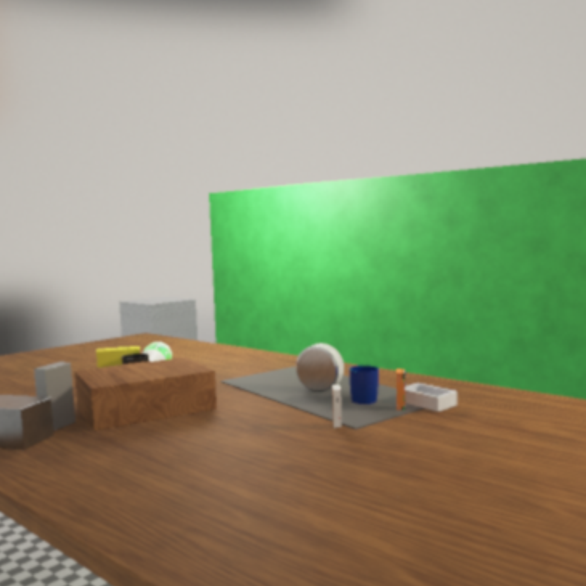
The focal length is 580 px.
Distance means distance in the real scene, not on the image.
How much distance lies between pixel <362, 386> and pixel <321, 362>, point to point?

Approx. 10.7 centimetres.

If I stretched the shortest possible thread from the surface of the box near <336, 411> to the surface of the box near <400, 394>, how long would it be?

Approx. 10.8 centimetres.

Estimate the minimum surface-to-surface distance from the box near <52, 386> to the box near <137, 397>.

Approx. 1.6 centimetres.

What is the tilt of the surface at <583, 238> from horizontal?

Approx. 90°.

